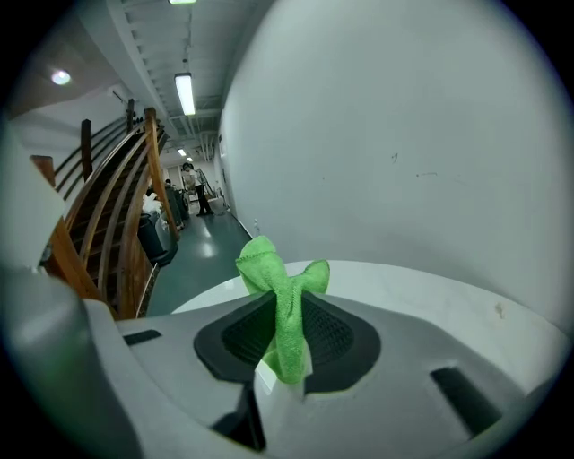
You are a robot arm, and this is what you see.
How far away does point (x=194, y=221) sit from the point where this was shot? 291.8 centimeters from the camera.
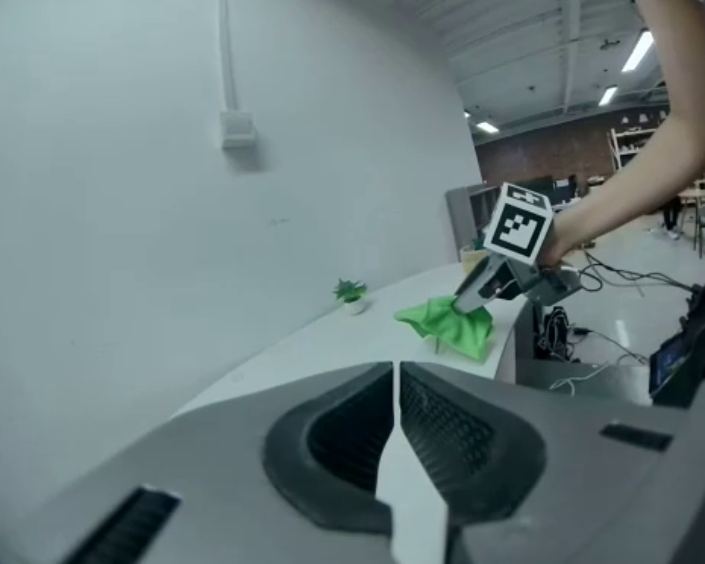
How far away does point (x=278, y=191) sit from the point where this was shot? 62.0 centimeters from the camera.
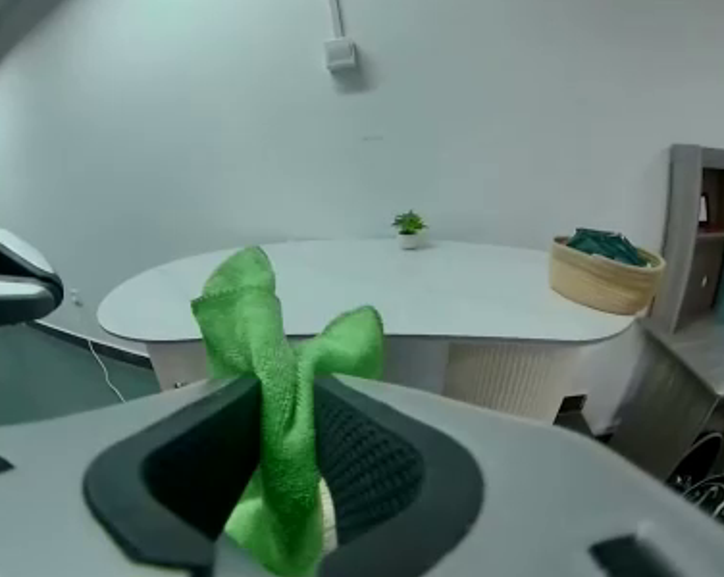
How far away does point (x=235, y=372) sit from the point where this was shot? 11.2 centimeters from the camera.
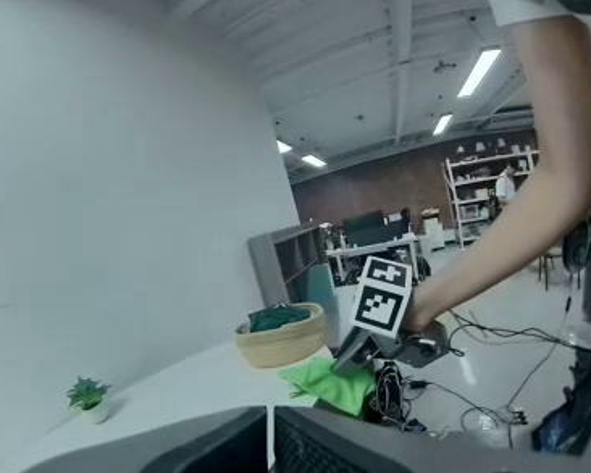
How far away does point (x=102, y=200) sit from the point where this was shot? 59.6 centimeters from the camera.
